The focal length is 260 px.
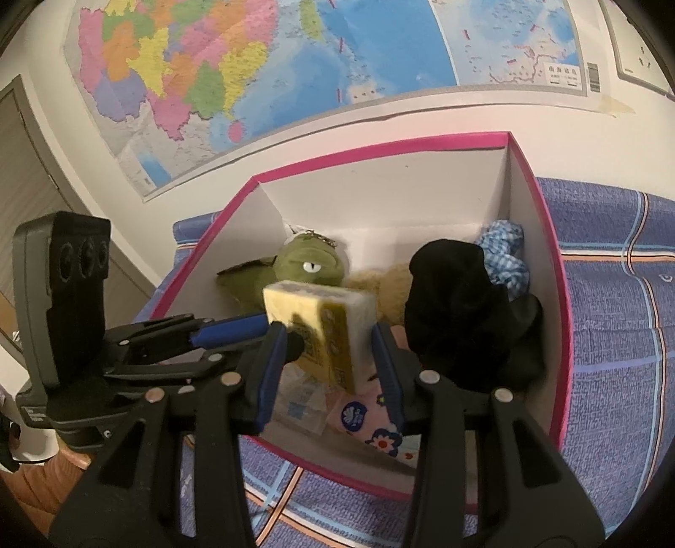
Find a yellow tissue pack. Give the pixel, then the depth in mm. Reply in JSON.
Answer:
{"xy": [320, 329], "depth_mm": 116}

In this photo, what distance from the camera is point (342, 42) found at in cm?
16.9

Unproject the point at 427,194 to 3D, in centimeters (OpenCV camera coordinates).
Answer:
(8.8, -6.2, 21.5)

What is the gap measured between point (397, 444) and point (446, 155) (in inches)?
8.24

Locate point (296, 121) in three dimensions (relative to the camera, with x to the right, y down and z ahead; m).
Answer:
(-0.036, -0.157, 0.254)

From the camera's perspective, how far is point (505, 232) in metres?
0.157

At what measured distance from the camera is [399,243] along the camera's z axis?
0.874ft

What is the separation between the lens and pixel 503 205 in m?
0.182

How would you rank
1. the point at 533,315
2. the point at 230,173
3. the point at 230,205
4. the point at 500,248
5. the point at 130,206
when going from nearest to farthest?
1. the point at 533,315
2. the point at 500,248
3. the point at 230,205
4. the point at 230,173
5. the point at 130,206

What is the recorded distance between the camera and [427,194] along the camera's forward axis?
0.215m

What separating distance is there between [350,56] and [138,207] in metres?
0.733

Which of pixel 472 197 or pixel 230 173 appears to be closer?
pixel 472 197

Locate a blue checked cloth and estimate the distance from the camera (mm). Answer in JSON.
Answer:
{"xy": [504, 252], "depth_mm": 147}

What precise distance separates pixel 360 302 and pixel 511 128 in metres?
0.202

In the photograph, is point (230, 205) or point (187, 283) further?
point (230, 205)

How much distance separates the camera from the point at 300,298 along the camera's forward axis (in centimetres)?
12.2

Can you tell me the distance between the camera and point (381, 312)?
18.2 centimetres

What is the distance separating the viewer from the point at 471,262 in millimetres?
125

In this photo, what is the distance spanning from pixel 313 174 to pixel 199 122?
0.213 meters

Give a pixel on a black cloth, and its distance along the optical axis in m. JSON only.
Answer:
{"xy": [456, 304], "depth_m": 0.115}
